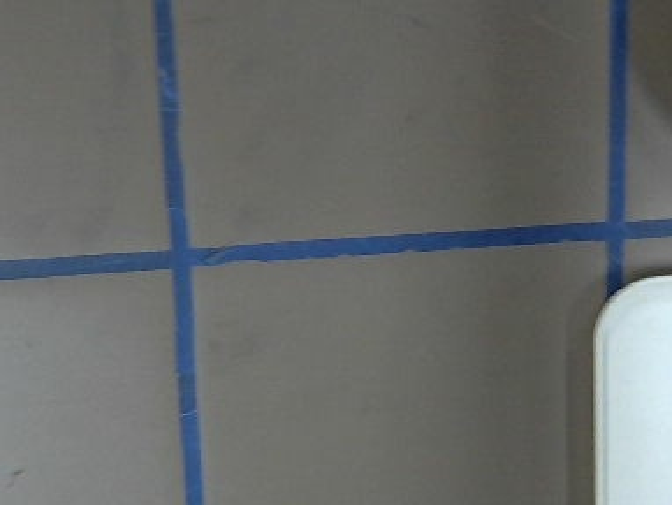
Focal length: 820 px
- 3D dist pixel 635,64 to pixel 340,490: 11.1 in
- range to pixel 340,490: 17.9 in
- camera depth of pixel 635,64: 17.7 in
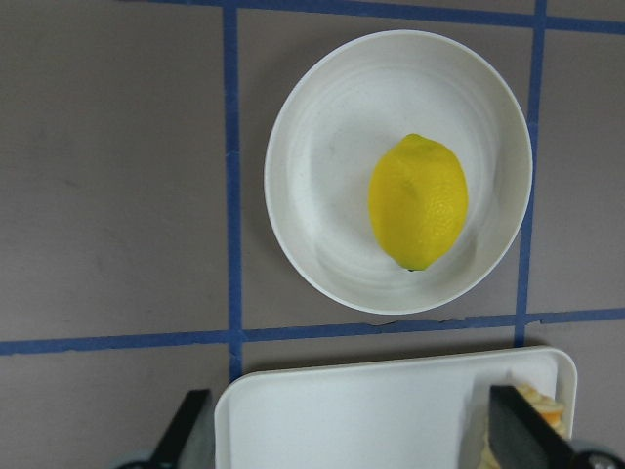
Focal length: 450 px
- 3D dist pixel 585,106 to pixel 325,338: 11.0 in
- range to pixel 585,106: 14.3 in
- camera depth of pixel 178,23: 11.9 in
